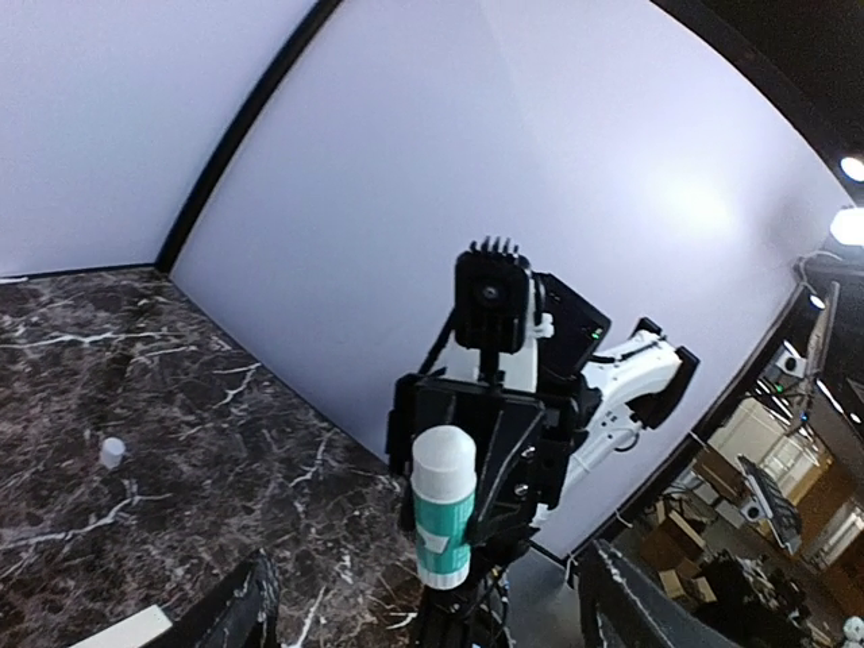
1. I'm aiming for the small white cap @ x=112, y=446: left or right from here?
left
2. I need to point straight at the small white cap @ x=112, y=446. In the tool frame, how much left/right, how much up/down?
32.3 cm left and 18.7 cm down
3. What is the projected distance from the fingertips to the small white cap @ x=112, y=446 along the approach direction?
~24.7 cm
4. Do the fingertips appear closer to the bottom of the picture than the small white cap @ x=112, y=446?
yes
